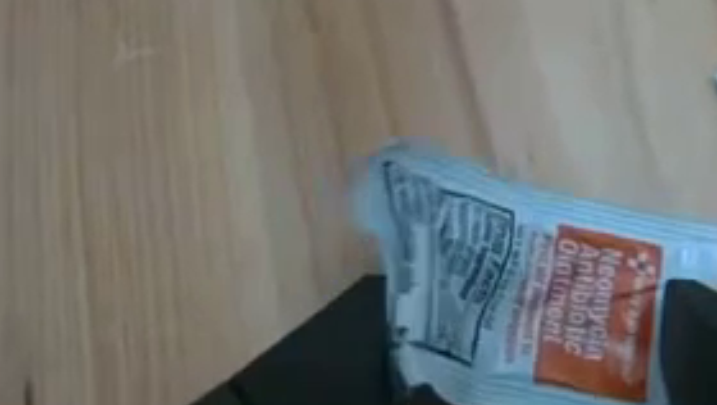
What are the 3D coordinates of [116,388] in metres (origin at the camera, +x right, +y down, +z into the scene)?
(-0.028, 0.022, 0.103)

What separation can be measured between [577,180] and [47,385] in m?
0.07

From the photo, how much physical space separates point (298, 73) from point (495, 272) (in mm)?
38

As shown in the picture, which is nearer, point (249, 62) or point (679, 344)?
point (679, 344)

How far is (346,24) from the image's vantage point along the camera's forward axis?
4.57 inches

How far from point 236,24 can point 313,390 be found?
0.06m

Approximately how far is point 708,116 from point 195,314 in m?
0.07

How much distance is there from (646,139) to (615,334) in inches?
1.04

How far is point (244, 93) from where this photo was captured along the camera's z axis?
0.374 feet

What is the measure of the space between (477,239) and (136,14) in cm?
5.7

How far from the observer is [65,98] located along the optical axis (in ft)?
0.38

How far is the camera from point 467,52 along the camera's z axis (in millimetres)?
113

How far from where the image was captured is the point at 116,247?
0.358 ft

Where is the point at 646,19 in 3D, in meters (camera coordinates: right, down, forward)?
(0.041, -0.026, 0.113)

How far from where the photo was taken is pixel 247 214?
0.11 meters

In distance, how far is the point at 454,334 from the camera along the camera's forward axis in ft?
0.33

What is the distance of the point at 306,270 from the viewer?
0.11 meters

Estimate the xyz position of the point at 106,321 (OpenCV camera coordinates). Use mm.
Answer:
(-30, 14, 106)

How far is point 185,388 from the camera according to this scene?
0.10m
